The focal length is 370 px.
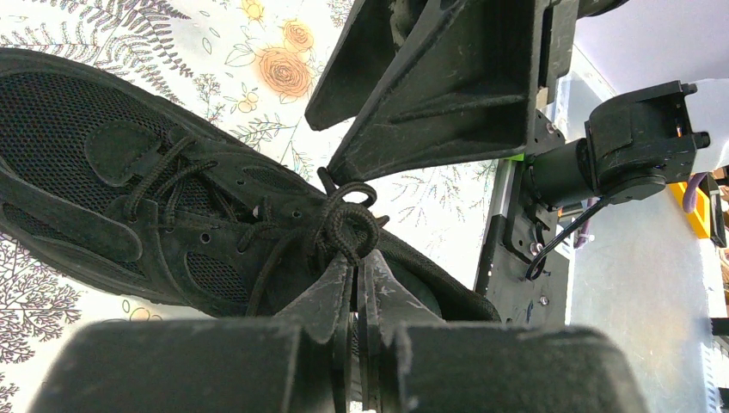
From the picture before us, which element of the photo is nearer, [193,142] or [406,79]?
[406,79]

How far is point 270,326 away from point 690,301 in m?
0.778

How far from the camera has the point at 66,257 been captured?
0.163 meters

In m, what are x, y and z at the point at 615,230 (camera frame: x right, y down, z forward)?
(0.345, 0.027, 0.508)

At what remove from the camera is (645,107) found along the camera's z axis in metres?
0.308

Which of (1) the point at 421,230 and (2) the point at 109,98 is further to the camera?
(1) the point at 421,230

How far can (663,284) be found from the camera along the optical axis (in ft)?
1.801

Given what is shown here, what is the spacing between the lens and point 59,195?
5.67 inches

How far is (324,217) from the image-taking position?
0.473ft

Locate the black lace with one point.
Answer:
(348,225)

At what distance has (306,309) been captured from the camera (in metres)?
0.083

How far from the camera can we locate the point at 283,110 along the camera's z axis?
27.8 centimetres

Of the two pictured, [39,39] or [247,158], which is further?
[39,39]

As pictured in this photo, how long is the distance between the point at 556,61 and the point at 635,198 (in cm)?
26.4

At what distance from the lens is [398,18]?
0.560 ft

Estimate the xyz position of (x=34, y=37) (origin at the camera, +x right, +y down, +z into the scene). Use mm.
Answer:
(-185, -97, 205)

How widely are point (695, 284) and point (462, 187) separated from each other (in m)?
0.539

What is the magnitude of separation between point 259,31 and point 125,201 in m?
0.193
